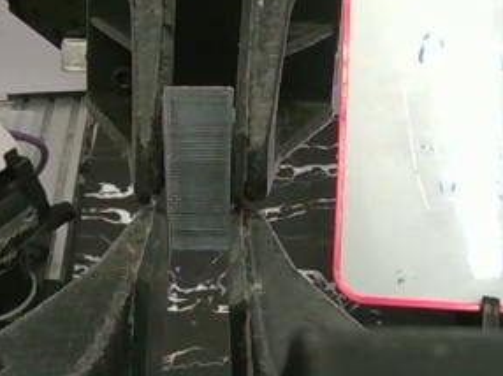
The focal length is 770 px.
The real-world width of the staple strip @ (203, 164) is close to 0.012 m.
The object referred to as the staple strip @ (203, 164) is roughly 0.031 m long.
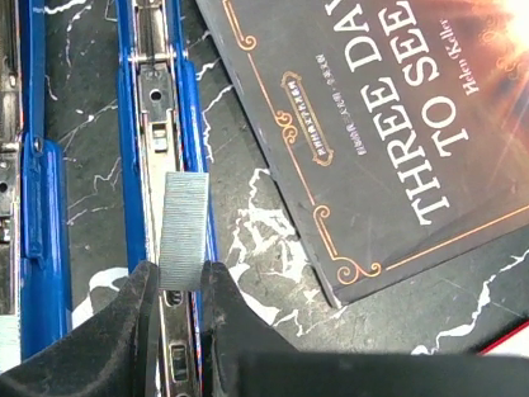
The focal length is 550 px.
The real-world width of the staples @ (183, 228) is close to 0.012 m.
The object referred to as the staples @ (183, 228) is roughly 0.032 m long.
